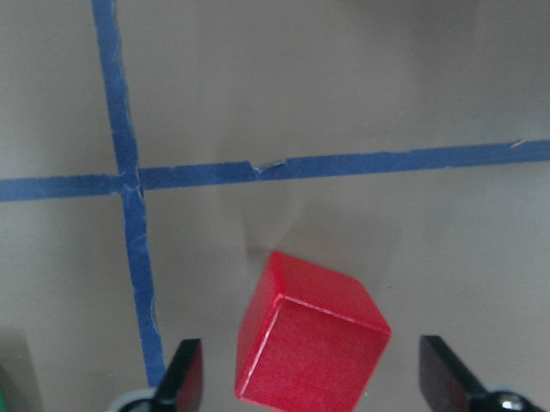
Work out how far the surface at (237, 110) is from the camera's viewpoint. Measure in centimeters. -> Approx. 17.6cm.
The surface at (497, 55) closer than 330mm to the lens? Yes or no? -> Yes.
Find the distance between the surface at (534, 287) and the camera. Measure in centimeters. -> Approx. 20.9cm.
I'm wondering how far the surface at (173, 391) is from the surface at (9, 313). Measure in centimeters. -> Approx. 11.9cm.
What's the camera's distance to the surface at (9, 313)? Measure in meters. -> Approx. 0.192m.
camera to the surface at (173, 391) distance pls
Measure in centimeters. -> Approx. 12.3cm.
